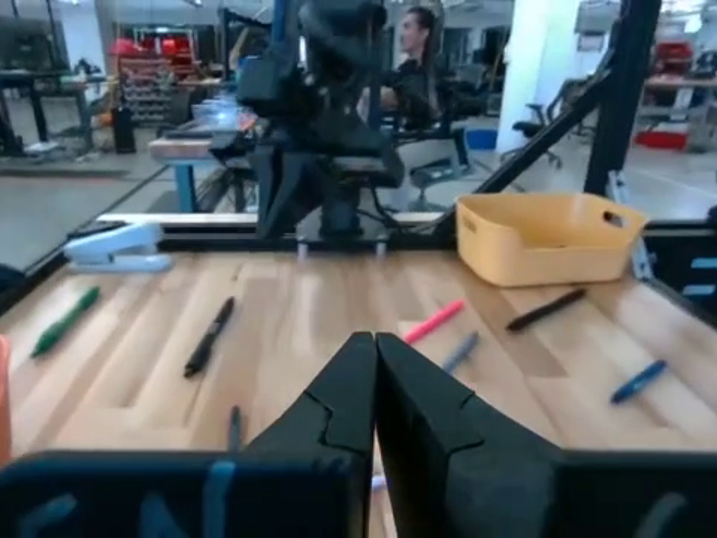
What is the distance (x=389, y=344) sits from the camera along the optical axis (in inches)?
3.79

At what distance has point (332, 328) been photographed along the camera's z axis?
0.481 metres

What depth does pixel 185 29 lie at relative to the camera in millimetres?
4541

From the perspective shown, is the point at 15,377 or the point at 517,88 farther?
the point at 517,88

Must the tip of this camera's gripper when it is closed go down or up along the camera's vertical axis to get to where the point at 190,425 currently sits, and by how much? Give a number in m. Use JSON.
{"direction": "down", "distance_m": 0.094}

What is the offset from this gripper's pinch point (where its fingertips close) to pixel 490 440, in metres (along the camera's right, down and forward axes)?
(0.011, 0.001, -0.049)

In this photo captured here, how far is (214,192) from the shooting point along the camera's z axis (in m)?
2.111

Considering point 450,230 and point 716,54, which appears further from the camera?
point 716,54

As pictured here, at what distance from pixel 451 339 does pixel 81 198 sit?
419.9 centimetres

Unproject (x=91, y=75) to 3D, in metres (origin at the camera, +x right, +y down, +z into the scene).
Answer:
(-2.541, -1.843, 4.474)

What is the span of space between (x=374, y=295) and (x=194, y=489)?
52.1cm

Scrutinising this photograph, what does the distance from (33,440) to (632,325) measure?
0.542m

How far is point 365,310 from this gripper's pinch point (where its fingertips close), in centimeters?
40.8

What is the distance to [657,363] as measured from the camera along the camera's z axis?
16.82 inches

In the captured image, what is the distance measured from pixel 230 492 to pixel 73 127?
5.866m

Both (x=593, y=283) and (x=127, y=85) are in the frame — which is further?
(x=127, y=85)

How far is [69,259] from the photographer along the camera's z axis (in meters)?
0.617

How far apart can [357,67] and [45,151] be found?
546.8cm

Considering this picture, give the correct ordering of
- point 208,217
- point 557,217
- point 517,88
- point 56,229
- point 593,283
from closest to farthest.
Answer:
point 593,283, point 557,217, point 208,217, point 56,229, point 517,88

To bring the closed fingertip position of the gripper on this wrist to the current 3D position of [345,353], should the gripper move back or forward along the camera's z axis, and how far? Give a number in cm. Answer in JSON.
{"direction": "back", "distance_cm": 1.8}

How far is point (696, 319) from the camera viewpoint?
518 mm

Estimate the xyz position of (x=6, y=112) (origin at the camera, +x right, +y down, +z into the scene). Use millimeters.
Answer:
(-3349, -1486, 4420)

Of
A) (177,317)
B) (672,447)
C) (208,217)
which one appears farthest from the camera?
(208,217)

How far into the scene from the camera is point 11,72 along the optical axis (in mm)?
4127

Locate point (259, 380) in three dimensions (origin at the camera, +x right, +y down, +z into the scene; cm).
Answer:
(-8.3, 9.2, 39.8)

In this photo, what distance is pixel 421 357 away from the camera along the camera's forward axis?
9.0cm

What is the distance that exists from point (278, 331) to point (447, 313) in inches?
6.87
